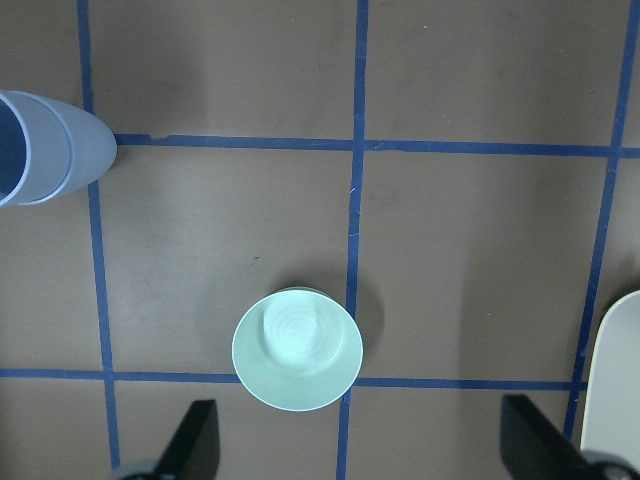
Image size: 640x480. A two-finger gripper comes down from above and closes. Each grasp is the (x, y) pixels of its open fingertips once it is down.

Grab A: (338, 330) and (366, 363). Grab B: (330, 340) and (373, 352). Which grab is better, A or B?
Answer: B

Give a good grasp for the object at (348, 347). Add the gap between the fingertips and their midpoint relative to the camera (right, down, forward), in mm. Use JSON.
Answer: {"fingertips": [[226, 330], [263, 334]], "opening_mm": 35, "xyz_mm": [-74, 89, 450]}

